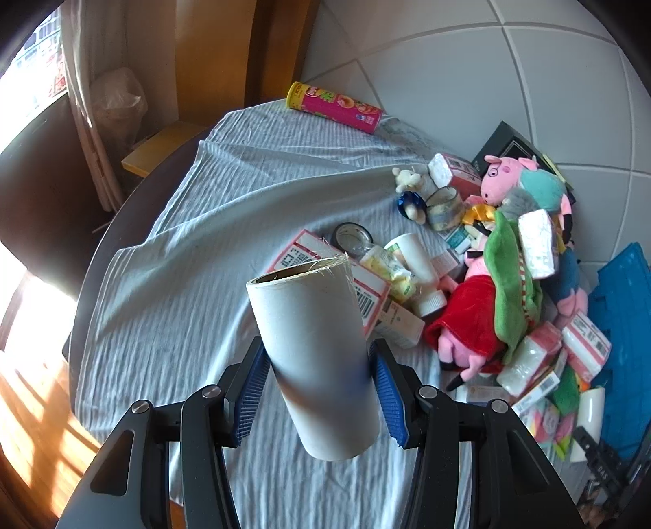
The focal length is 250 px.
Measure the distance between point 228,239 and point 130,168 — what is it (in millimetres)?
621

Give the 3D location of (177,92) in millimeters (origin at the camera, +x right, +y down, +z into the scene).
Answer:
(-495, -641, 581)

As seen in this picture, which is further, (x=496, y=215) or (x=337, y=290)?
(x=496, y=215)

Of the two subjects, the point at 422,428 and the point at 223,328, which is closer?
the point at 422,428

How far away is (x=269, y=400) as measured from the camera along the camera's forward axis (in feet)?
0.763

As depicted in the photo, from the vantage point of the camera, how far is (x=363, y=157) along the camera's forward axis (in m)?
0.448

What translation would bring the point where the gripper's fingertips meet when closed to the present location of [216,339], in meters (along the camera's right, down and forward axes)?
(-0.112, 0.031, 0.117)

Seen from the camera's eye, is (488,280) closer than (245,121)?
Yes

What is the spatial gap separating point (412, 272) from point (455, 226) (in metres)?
0.158

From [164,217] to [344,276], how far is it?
12.14 inches

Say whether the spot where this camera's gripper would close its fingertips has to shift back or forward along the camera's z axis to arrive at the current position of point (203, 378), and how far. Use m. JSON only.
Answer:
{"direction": "forward", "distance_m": 0.095}

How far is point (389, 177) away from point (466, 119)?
1.305 feet

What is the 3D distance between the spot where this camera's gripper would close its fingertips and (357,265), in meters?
0.149

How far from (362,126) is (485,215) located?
319 mm

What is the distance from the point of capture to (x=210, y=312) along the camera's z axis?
25.9cm

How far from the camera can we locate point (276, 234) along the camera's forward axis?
1.056ft

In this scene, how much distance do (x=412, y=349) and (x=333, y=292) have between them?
242 millimetres

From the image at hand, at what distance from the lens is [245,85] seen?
0.524m

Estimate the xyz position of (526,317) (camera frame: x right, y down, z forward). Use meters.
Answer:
(0.271, 0.051, 0.247)

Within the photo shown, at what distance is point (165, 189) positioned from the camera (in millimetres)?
317

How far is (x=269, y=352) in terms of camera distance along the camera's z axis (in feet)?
0.344

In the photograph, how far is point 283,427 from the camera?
223 millimetres

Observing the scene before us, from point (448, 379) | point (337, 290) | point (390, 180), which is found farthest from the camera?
point (390, 180)

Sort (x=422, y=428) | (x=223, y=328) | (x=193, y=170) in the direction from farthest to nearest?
(x=193, y=170) > (x=223, y=328) > (x=422, y=428)

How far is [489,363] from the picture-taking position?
0.225 meters

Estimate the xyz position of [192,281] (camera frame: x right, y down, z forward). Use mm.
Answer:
(-152, 3, 269)

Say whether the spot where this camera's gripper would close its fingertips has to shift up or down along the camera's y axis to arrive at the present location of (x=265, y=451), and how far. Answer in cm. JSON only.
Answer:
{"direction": "down", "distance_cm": 14.0}
